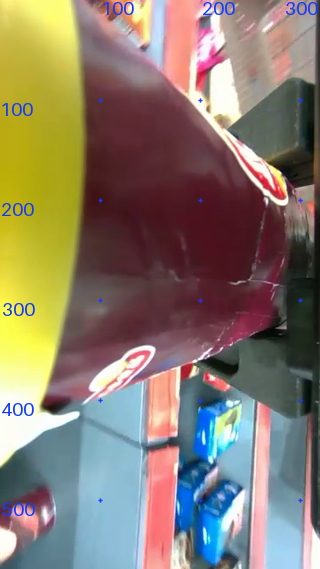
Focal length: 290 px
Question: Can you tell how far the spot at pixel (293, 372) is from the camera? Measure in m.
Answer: 0.070 m

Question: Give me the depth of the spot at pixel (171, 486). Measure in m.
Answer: 0.381 m

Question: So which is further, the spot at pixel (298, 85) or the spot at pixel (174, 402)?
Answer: the spot at pixel (174, 402)

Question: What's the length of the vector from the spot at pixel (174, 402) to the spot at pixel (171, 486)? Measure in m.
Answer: 0.113 m

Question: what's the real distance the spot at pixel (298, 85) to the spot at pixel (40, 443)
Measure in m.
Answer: 0.595 m

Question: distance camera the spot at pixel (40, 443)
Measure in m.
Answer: 0.506 m

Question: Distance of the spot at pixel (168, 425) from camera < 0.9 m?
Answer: yes

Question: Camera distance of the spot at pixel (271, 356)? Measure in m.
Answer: 0.076 m

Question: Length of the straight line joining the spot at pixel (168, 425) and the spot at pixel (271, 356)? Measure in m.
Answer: 0.343 m

